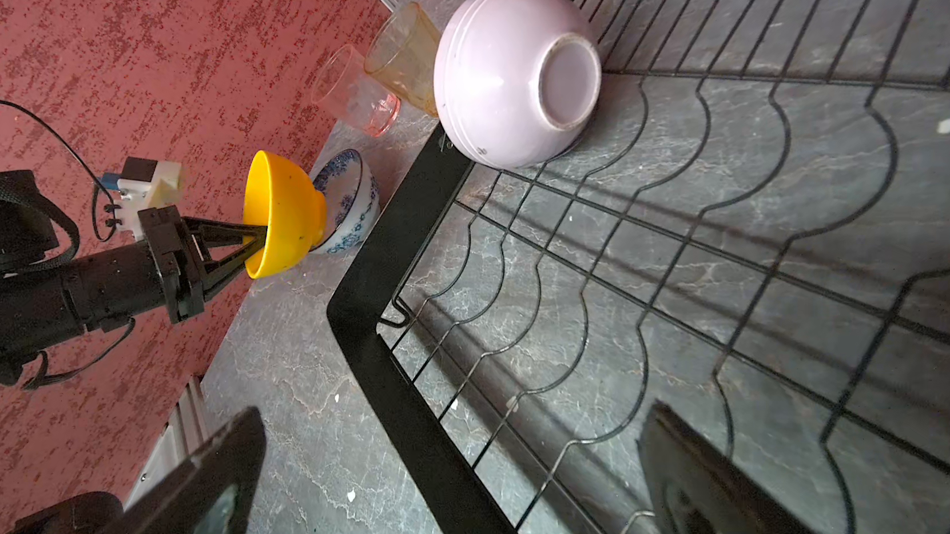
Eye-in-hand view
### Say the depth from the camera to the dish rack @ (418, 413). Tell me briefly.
I'd estimate 248 millimeters.

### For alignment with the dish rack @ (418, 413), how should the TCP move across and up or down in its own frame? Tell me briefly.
Go 16 millimeters to the left and 132 millimeters down.

